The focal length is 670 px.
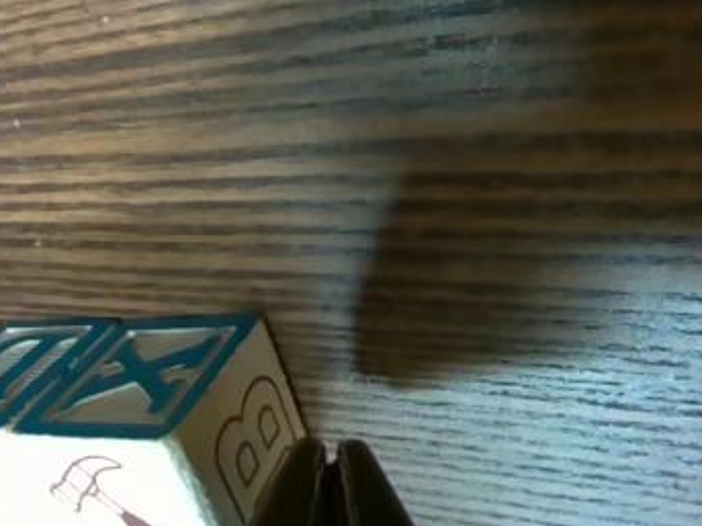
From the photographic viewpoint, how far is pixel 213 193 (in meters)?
0.10

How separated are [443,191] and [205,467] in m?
0.05

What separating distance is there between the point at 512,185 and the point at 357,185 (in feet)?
0.07

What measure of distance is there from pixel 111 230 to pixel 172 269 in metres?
0.01

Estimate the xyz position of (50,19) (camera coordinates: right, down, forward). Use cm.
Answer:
(-4.4, -3.5, 9.3)

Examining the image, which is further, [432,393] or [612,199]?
[432,393]

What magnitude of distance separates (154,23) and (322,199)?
3.3 centimetres

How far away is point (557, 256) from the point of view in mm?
87

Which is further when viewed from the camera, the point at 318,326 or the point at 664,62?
the point at 318,326

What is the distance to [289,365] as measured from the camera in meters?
0.11

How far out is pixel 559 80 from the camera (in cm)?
7.6

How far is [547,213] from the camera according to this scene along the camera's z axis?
0.278 ft

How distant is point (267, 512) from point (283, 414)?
0.04 metres

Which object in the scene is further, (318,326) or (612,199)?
(318,326)

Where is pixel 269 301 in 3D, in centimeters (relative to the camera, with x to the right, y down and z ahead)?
(-1.3, 0.6, 10.6)

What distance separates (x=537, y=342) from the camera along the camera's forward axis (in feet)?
0.31

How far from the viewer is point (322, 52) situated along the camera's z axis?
83 millimetres

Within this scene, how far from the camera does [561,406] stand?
0.10 meters

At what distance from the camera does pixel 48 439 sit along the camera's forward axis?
0.299 feet

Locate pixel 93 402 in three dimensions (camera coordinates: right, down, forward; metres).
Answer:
(-0.037, 0.020, 0.096)
